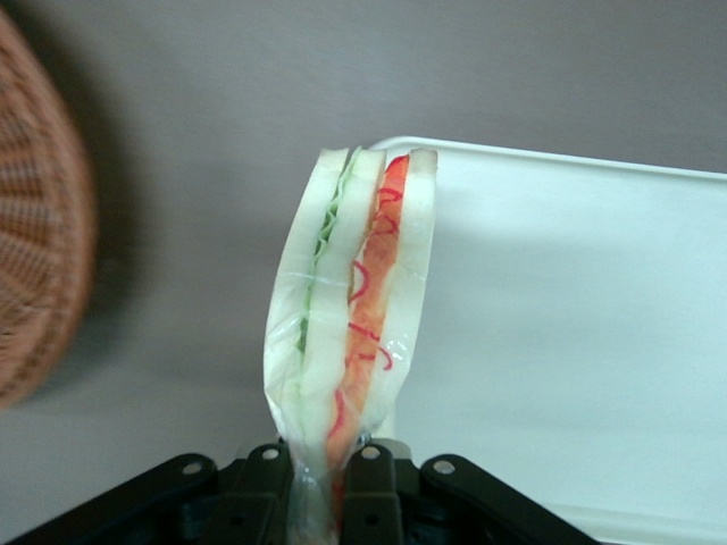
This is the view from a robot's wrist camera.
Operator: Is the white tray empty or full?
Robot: empty
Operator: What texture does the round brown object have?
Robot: woven
Operator: Need to know the nearer one: point [9, 354] or the sandwich at [349, 307].
Robot: The sandwich at [349, 307].
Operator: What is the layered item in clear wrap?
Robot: a sandwich
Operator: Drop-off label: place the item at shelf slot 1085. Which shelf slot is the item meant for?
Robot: slot 1085
